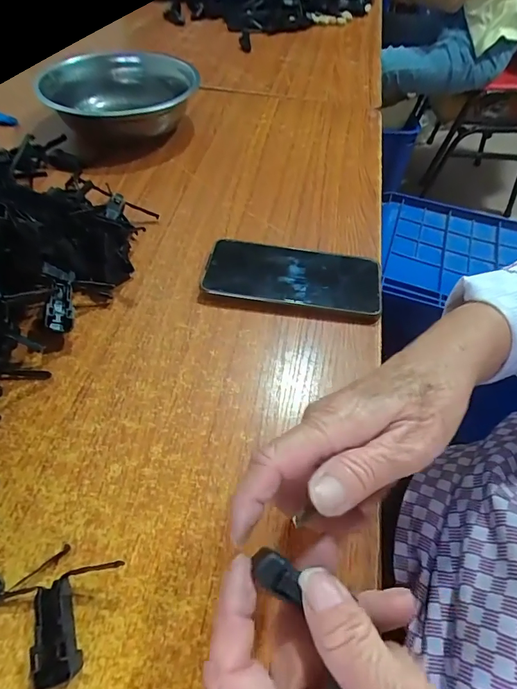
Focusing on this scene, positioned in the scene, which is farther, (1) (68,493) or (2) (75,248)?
(2) (75,248)

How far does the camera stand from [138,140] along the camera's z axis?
0.537 metres

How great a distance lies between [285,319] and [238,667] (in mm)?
261

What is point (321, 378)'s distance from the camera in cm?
33.3

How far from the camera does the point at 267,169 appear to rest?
51.2 cm

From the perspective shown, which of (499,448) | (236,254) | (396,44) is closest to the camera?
(499,448)

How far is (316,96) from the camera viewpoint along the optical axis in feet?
2.101

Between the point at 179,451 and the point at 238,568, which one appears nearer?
the point at 238,568

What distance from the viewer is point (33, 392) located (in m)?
0.313

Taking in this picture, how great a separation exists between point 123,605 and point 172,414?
122 millimetres

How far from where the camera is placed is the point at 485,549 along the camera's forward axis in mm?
280

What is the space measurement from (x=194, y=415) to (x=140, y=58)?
1.851ft

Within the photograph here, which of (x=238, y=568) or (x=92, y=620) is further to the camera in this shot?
(x=92, y=620)

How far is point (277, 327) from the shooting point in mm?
363

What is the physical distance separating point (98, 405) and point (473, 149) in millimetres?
1618

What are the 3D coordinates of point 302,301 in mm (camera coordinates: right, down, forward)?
(40, -39, 370)

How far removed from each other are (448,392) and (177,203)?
375 millimetres

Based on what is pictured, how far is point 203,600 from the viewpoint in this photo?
0.235 metres

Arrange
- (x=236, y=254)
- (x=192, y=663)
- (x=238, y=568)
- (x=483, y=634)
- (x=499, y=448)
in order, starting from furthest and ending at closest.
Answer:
(x=236, y=254)
(x=499, y=448)
(x=483, y=634)
(x=192, y=663)
(x=238, y=568)

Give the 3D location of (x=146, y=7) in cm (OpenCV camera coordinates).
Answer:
(-26.1, -78.7, 95.6)

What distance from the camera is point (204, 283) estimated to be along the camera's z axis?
14.62 inches

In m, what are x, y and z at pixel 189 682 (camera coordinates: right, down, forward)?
(-0.036, 0.175, 0.212)

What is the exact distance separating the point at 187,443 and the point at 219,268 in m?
0.172
